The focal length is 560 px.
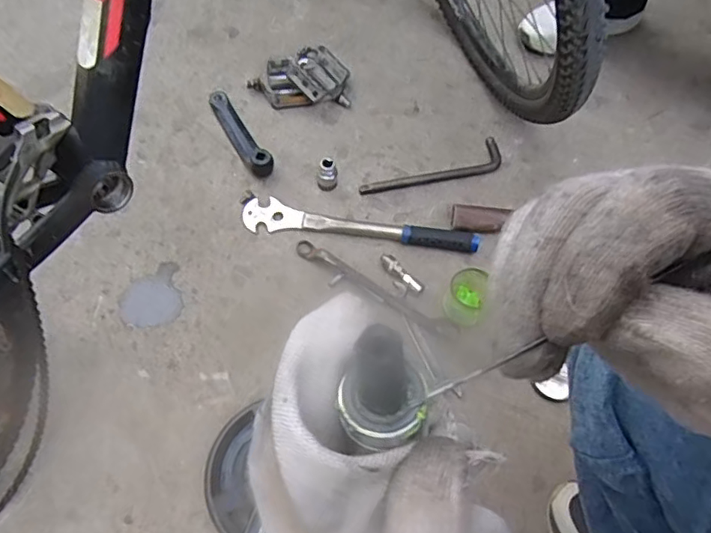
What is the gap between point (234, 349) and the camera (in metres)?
0.75

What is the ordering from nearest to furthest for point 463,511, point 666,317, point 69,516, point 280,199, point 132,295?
point 666,317 < point 463,511 < point 69,516 < point 132,295 < point 280,199

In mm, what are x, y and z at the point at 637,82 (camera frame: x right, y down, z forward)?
(514, -336, 1036)

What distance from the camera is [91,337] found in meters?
0.74

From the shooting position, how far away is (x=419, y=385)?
19.0 cm

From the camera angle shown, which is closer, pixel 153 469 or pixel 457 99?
pixel 153 469

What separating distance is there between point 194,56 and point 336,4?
0.31m

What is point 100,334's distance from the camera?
742 mm

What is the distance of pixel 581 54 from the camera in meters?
0.61

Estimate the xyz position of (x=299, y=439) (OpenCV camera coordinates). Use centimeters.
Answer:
(-1.7, 5.3, 17.3)

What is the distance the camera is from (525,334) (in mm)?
181

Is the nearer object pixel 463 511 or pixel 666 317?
pixel 666 317

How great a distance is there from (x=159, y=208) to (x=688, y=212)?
2.626 ft

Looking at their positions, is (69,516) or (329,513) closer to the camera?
(329,513)

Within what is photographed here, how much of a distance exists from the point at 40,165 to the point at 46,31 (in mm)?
811

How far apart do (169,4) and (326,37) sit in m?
0.32

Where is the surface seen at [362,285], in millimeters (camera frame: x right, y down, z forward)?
(9, 27, 800)

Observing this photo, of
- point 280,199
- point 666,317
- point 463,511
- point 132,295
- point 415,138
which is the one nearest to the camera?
point 666,317

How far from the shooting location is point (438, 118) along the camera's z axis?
3.253ft

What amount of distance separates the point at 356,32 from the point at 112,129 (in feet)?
2.31

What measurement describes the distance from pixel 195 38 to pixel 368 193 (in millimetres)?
487

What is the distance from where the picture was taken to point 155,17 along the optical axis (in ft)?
3.50

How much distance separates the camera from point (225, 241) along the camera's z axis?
2.732ft
